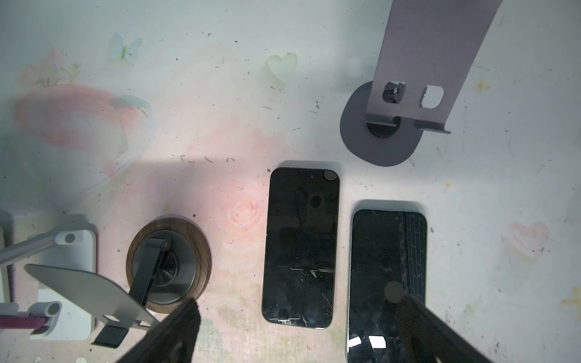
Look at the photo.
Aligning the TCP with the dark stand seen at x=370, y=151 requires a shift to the right.
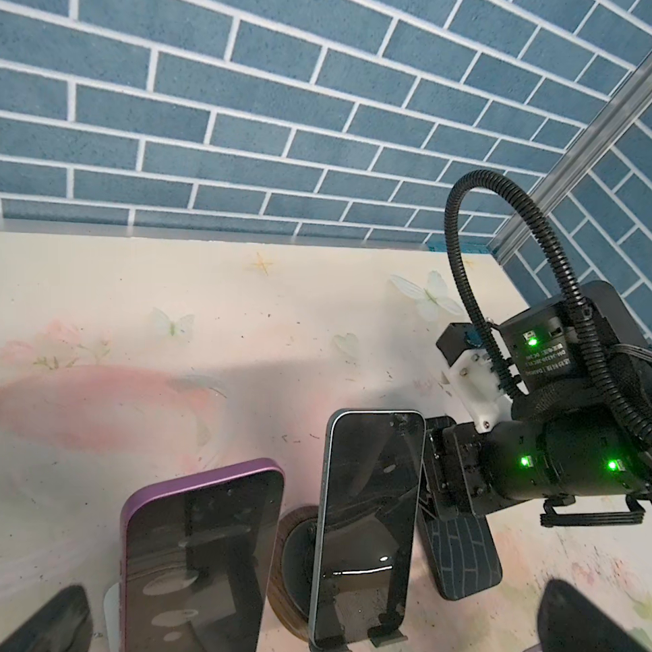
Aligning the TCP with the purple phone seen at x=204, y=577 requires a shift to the left.
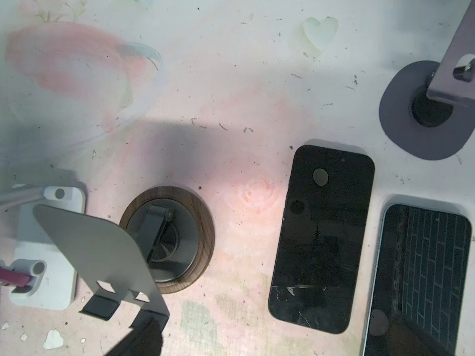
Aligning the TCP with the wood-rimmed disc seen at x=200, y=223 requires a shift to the left.
